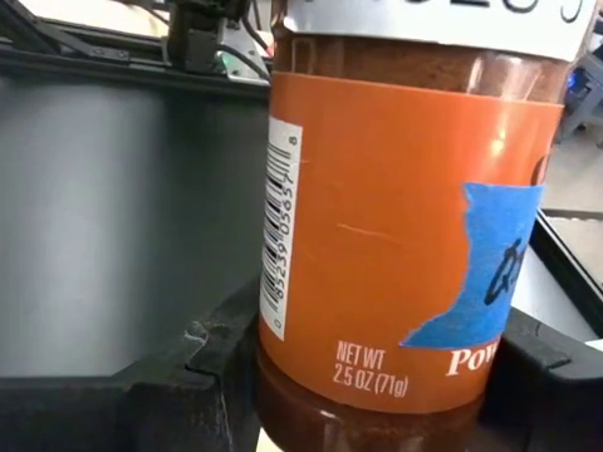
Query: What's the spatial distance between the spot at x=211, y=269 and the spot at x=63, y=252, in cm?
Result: Roughly 9.8 cm
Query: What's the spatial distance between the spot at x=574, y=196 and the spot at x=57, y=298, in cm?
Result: Roughly 284.3 cm
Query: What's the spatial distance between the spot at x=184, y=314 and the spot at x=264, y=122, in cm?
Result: Roughly 25.2 cm
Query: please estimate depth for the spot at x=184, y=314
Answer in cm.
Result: Roughly 27.6 cm
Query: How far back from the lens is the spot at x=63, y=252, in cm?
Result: Roughly 28.0 cm
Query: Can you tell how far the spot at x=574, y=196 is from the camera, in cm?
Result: Roughly 241.7 cm
